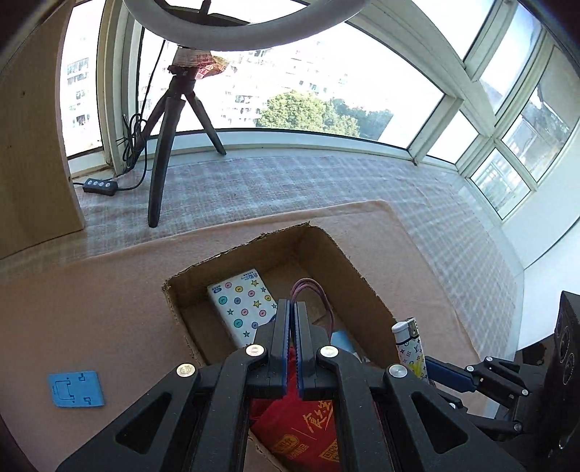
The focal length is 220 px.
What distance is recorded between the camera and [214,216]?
0.940ft

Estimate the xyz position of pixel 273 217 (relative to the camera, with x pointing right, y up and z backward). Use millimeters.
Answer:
(-25, 42, -314)

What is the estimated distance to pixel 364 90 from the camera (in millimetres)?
430

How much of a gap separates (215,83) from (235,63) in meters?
0.050

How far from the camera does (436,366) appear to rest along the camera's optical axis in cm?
13.3

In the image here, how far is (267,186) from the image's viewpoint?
355 mm

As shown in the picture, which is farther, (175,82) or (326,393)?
(175,82)

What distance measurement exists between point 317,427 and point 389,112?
2.337ft

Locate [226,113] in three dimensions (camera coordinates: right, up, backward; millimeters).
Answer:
(-124, 254, -358)

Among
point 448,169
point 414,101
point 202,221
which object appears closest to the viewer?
point 202,221

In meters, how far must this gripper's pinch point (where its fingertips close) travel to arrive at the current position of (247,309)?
0.077

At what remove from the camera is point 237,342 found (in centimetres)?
17.6

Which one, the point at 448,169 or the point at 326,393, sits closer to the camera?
the point at 326,393

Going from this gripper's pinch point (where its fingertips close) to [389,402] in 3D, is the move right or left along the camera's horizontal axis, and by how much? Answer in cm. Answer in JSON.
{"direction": "right", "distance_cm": 3.3}

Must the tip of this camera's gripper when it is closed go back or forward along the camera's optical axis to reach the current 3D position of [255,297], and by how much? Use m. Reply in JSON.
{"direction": "forward", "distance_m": 0.072}

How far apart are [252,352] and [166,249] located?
0.208m

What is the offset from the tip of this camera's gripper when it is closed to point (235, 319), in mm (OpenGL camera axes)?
(-49, -28, -54)

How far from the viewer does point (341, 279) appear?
0.238 meters

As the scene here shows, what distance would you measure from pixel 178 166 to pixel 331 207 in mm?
269

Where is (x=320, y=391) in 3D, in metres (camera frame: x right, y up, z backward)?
(0.010, -0.050, -0.066)

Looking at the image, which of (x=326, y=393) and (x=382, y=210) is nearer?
(x=326, y=393)

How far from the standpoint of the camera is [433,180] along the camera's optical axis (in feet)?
2.286

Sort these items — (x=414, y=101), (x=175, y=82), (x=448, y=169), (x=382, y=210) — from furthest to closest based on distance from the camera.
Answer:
(x=448, y=169)
(x=414, y=101)
(x=382, y=210)
(x=175, y=82)

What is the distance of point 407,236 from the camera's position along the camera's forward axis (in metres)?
0.404

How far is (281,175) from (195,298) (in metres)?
0.267

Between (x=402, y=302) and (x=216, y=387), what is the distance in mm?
315

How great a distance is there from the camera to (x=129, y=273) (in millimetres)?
202
